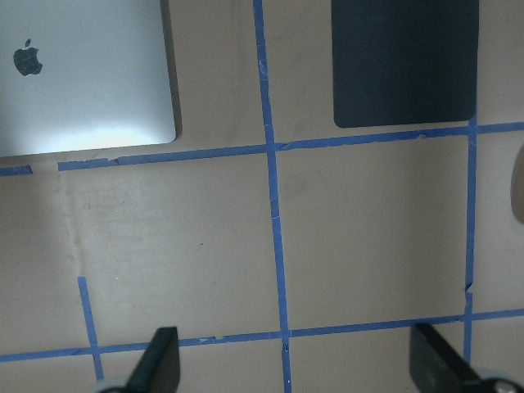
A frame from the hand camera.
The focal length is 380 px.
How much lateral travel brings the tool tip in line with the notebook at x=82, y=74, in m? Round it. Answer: 0.21 to the left
